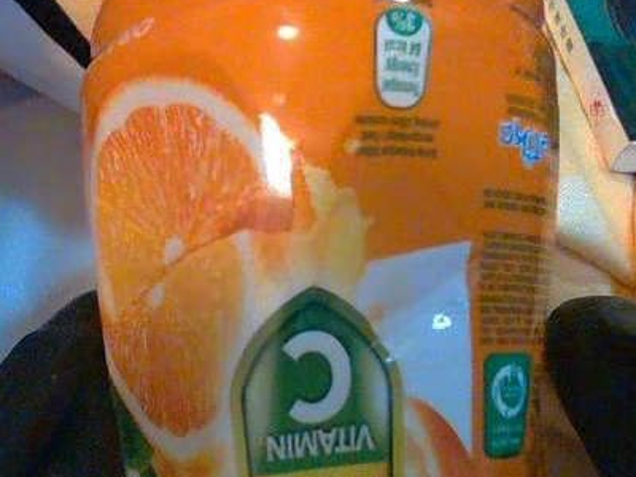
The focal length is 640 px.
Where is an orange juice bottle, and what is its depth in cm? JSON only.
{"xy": [323, 242], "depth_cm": 6.3}
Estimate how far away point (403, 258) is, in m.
0.065
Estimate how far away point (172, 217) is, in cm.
6.8
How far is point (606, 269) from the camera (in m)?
0.101
